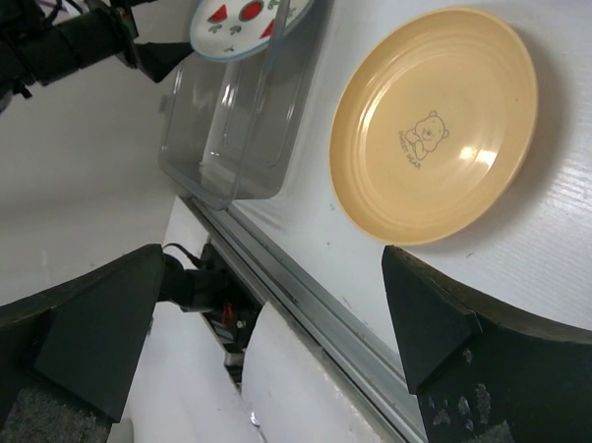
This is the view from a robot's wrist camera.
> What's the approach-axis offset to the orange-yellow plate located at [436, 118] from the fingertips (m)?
0.189 meters
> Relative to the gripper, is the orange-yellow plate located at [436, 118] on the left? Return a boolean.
False
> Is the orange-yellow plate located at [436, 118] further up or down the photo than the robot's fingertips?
Up
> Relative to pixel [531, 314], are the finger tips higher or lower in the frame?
Higher
